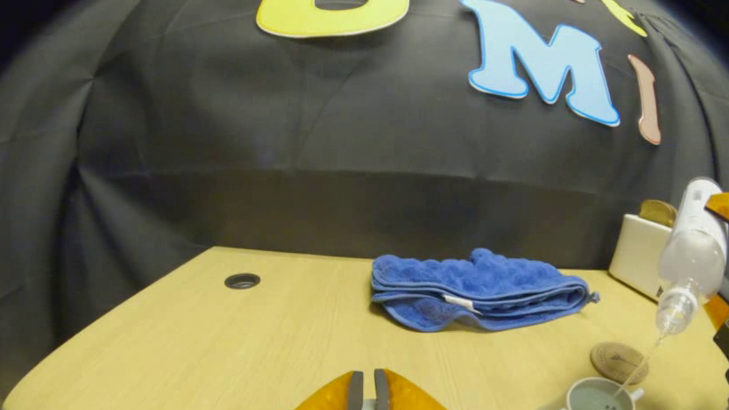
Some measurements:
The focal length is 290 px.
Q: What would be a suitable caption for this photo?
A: A bottle pours liquid into a cup on a light wood table, with a folded cloth nearby.
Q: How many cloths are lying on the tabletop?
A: There is one cloth on the tabletop.
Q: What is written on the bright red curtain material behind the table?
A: The material behind the table is black, not red, and it has colourful letters on it, including an M.
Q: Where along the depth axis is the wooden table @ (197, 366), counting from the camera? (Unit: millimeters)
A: 197
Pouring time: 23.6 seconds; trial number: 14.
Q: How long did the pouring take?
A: 23.6 seconds
